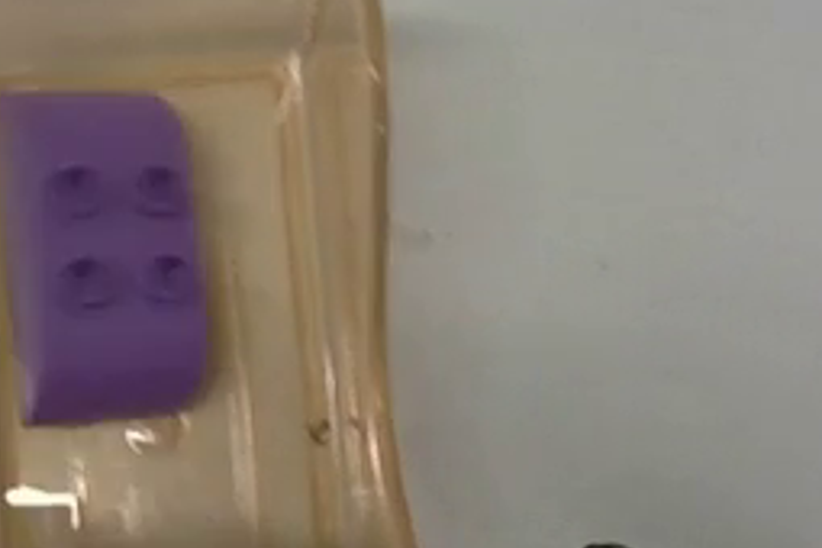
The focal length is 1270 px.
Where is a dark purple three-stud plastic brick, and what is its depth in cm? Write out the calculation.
Location: (104, 243)
Opposite edges: (90, 94), (118, 415)
Apparent size = √((118 − 90)² + (415 − 94)²) = 322 px
Physical size ≈ 5.8 cm
Distance from the camera = focal length × physical size ÷ apparent size = 1270 × 5.8 ÷ 322 = 22.9 cm
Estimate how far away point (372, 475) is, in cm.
25.3
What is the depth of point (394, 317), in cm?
25.5
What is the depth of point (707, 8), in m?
0.26
